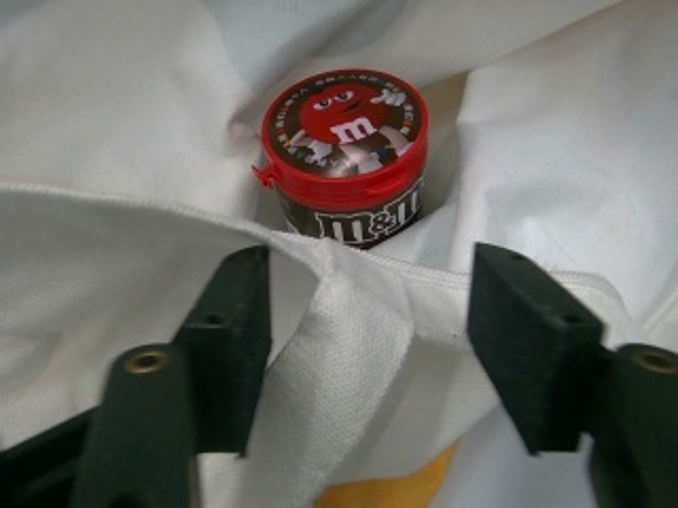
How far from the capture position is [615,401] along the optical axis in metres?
0.065

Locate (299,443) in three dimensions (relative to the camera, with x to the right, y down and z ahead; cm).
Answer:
(-0.8, 3.6, 8.8)

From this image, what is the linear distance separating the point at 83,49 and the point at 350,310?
15.0 centimetres

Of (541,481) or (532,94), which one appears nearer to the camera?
(541,481)

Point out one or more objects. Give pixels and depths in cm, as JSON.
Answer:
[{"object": "strap", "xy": [350, 350], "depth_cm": 8.7}]

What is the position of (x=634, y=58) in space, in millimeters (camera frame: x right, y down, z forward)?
(146, -97, 231)

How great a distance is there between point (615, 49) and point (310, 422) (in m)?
0.245

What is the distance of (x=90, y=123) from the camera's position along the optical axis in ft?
0.578

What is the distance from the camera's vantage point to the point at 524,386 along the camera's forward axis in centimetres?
8.0

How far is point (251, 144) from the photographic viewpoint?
0.642ft

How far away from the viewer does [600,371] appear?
0.072 m

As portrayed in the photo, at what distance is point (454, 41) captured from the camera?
0.230m

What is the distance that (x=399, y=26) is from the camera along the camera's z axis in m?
0.222

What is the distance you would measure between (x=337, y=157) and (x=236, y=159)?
55mm

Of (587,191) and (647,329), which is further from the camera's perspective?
(587,191)

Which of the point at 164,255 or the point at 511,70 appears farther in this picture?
the point at 511,70

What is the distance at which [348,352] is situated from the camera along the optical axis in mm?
87

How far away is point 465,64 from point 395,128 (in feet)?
0.315
